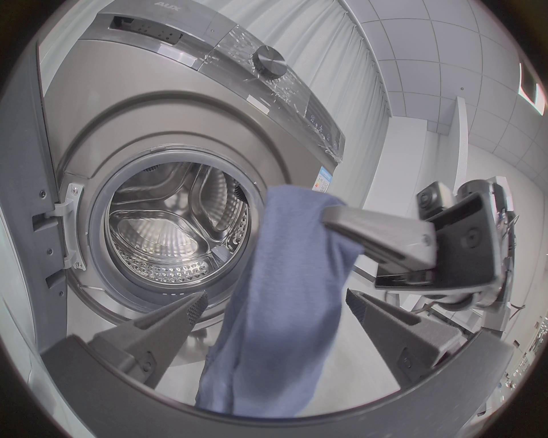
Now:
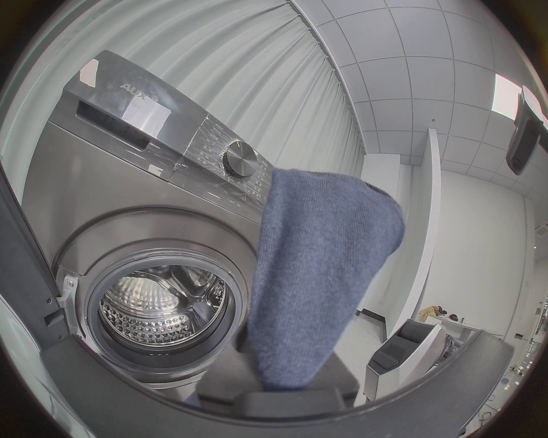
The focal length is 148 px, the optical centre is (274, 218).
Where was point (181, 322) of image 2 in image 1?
[199, 267]
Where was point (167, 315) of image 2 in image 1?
[185, 261]
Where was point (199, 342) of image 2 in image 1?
[217, 279]
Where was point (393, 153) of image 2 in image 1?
[419, 118]
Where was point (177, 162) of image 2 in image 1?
[207, 54]
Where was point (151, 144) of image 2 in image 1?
[182, 39]
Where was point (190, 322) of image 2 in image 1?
[209, 268]
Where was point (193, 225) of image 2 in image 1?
[218, 121]
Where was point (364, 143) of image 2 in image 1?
[390, 105]
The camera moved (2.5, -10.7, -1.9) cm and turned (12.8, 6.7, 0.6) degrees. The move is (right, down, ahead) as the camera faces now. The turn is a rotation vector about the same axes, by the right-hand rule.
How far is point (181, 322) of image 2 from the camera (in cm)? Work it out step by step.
In image 1: (199, 267)
Lens distortion: too large to triangulate
Depth ≈ 43.1 cm
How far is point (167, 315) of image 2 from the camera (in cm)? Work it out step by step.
In image 1: (185, 261)
Lens distortion: too large to triangulate
Depth ≈ 42.7 cm
